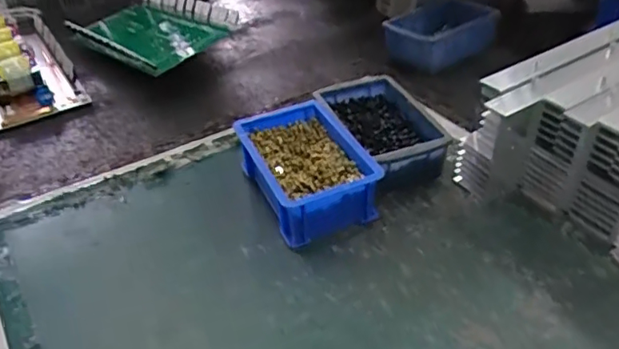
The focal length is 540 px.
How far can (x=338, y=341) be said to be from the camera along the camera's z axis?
1.355ft

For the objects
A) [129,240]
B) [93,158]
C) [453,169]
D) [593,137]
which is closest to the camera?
[593,137]

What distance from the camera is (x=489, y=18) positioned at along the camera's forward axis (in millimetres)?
725

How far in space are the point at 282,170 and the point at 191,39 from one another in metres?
0.343

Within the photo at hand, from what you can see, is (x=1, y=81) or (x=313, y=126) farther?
(x=1, y=81)

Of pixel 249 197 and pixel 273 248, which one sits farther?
pixel 249 197

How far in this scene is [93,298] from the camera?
0.445 metres

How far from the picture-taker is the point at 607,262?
1.513 ft

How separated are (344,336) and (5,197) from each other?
374mm

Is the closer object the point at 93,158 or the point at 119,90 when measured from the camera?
the point at 93,158

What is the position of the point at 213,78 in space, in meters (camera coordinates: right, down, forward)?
(-0.130, -0.130, 0.737)

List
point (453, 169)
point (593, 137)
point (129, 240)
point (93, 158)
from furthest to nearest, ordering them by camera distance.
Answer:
point (93, 158), point (453, 169), point (129, 240), point (593, 137)

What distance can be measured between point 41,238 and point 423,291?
1.145 feet

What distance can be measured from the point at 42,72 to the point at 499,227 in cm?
58.8

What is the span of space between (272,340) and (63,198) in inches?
10.82

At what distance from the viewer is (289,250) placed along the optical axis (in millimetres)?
488

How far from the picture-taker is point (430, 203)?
519 mm

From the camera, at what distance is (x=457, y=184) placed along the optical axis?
0.545 meters

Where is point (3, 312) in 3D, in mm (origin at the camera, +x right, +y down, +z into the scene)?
(-246, 111, 437)

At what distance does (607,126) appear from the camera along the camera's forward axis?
44.1cm

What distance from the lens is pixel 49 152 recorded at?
0.612 metres

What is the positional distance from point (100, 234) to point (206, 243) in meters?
0.106

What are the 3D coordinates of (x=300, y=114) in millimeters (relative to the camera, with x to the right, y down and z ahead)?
(-10, -64, 572)
